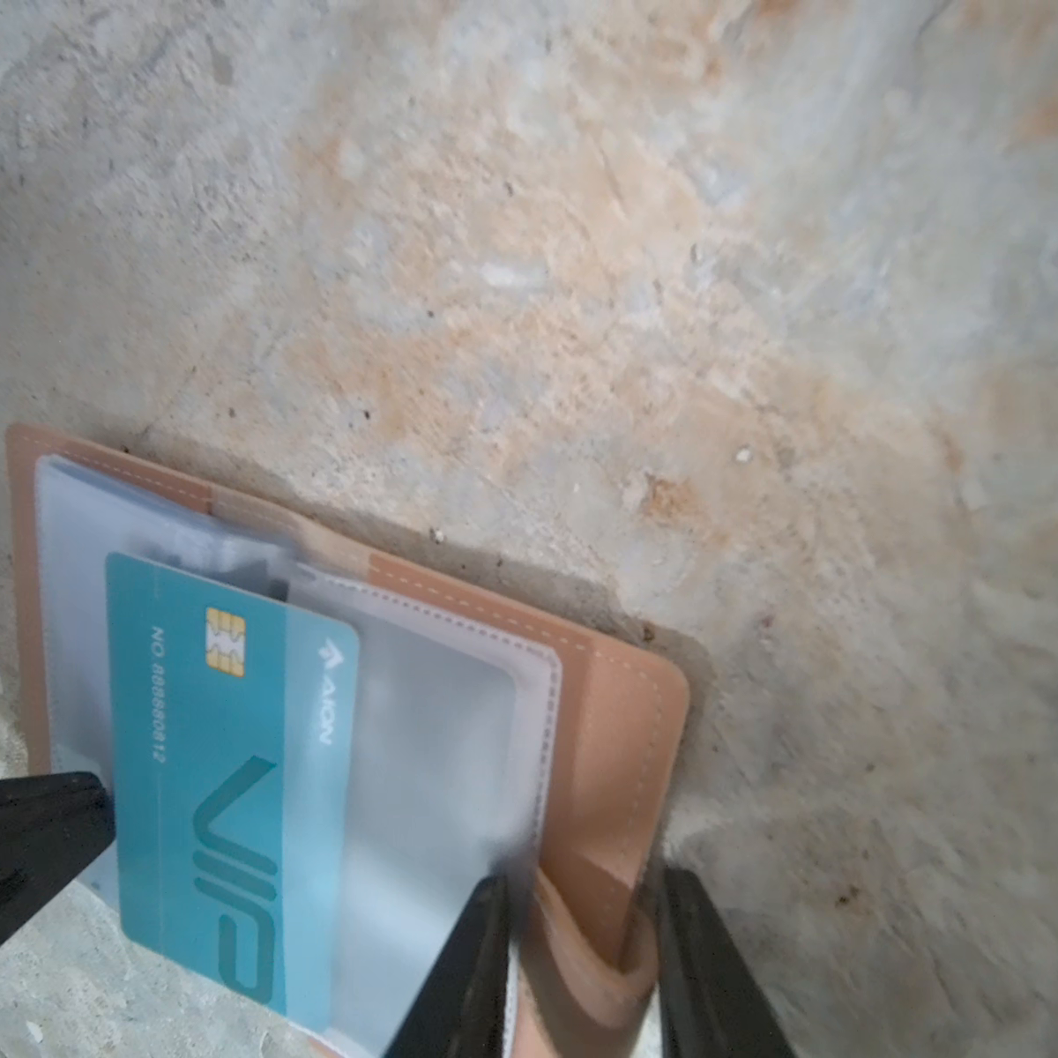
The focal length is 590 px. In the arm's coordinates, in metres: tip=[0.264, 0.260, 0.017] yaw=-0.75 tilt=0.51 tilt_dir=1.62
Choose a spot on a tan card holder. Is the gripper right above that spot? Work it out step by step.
Tan card holder: pixel (592, 957)
Where the gripper would land: (598, 887)
Gap right in the picture ~ 0.000 m
Gap up in the picture ~ -0.009 m
Picture right, in the arm's axes = (cos(yaw), sin(yaw)) = (cos(-0.75), sin(-0.75)) = (0.732, -0.682)
Picture up, in the arm's axes = (-sin(yaw), cos(yaw)) = (0.682, 0.732)
Move = gap right * picture right + gap up * picture up = 0.000 * (0.732, -0.682) + (-0.009) * (0.682, 0.732) = (-0.006, -0.007) m
Target = tip + move = (0.264, 0.260) + (-0.006, -0.007) = (0.258, 0.253) m
Length of the move = sqrt((-0.006)**2 + (-0.007)**2) = 0.009 m
Lined up (within 0.02 m)? 0.009 < 0.02, so yes
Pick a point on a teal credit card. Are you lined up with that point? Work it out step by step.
Teal credit card: pixel (234, 674)
Where the gripper would land: (598, 887)
Gap right in the picture ~ -0.075 m
Gap up in the picture ~ 0.027 m
Picture right, in the arm's axes = (cos(yaw), sin(yaw)) = (cos(-0.75), sin(-0.75)) = (0.732, -0.682)
Picture up, in the arm's axes = (-sin(yaw), cos(yaw)) = (0.682, 0.732)
Move = gap right * picture right + gap up * picture up = -0.075 * (0.732, -0.682) + 0.027 * (0.682, 0.732) = (-0.036, 0.071) m
Target = tip + move = (0.264, 0.260) + (-0.036, 0.071) = (0.228, 0.331) m
Length of the move = sqrt((-0.036)**2 + 0.071**2) = 0.080 m
Lined up (within 0.02 m)? 0.080 >= 0.02, so no
